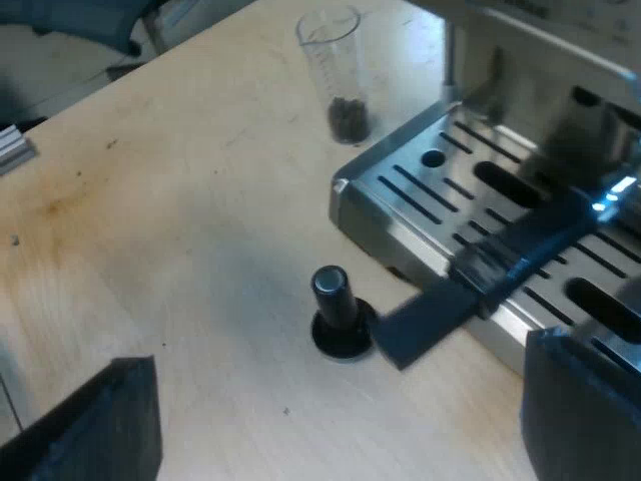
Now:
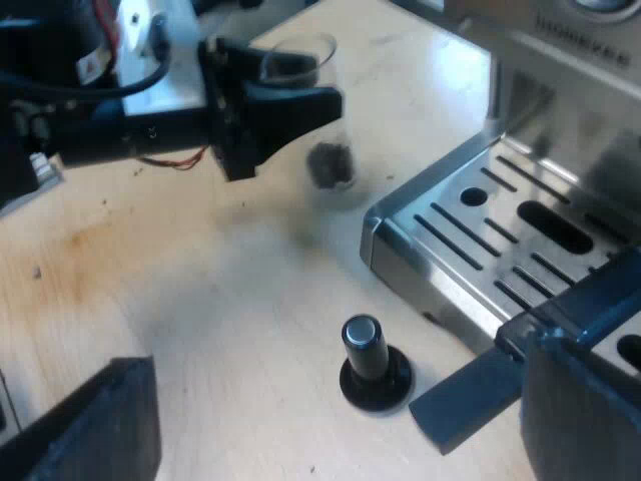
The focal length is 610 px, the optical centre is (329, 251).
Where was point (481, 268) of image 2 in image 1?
[440, 222]
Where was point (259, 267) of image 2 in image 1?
[233, 230]
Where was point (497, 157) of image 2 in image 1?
[454, 123]
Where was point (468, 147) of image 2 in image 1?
[427, 114]
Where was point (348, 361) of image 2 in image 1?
[318, 313]
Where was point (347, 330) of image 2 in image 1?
[316, 280]
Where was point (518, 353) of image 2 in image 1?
[467, 281]
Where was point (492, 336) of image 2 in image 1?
hidden
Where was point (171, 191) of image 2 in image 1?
[145, 162]
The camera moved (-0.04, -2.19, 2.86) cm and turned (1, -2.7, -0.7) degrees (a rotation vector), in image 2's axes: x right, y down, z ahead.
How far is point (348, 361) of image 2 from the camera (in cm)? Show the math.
Same point in image 1: (318, 313)
Lens distortion: small
Corrected for the turn = (318, 313) rotated by (-1, 2.7, 0.7) degrees = (346, 324)
Shift in y = 324 − 361 = -37 px
Pixels from centre = 324 − 251 = 73 px
Depth = (focal length × move down − pixels from centre × move ahead) ÷ shift = (610 × (-2.19) − 73 × 2.86) ÷ (-37) = (-1335.9 − 208.78) ÷ (-37) = -1544.68 ÷ (-37) = 41.7 cm
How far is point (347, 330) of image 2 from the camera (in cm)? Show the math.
Same point in image 1: (316, 280)
Lens distortion: small
Corrected for the turn = (316, 280) rotated by (-1, 2.7, 0.7) degrees = (344, 291)
Shift in y = 291 − 330 = -39 px
Pixels from centre = 291 − 251 = 40 px
Depth = (focal length × move down − pixels from centre × move ahead) ÷ shift = (610 × (-2.19) − 40 × 2.86) ÷ (-39) = (-1335.9 − 114.4) ÷ (-39) = -1450.3 ÷ (-39) = 37.2 cm
